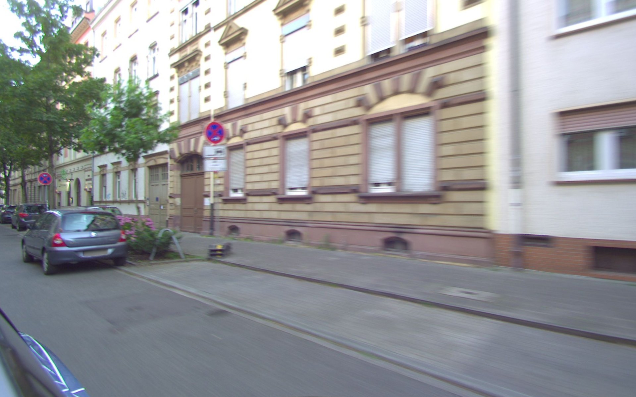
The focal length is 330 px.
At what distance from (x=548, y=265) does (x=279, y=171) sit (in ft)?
25.8

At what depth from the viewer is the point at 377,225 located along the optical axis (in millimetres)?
8817

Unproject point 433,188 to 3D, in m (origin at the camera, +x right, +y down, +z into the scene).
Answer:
(2.94, -0.21, 8.08)

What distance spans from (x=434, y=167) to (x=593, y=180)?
292 cm

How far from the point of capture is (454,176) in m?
7.54

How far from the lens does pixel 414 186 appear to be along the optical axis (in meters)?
8.40

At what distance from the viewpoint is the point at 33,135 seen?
54.7 feet

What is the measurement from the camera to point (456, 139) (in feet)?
24.6

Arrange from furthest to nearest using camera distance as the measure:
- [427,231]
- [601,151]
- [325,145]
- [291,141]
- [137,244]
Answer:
1. [291,141]
2. [325,145]
3. [137,244]
4. [427,231]
5. [601,151]

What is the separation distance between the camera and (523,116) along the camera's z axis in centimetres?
671

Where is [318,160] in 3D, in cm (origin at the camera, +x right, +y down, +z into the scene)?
(16, -112, 1026)

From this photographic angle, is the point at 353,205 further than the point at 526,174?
Yes

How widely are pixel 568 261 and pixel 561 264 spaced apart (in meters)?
0.13

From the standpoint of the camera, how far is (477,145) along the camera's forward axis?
7221 millimetres

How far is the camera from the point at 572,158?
6.49 metres

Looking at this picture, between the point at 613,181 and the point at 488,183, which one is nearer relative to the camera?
the point at 613,181

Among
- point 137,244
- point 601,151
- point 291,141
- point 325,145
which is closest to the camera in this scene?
point 601,151

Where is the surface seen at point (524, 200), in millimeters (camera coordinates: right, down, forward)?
(4270, 70, 6681)

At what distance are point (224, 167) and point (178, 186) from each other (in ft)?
28.9

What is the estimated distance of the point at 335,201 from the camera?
9803 mm

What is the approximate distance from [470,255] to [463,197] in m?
1.25

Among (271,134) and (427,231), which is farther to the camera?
(271,134)

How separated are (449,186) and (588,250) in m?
2.72
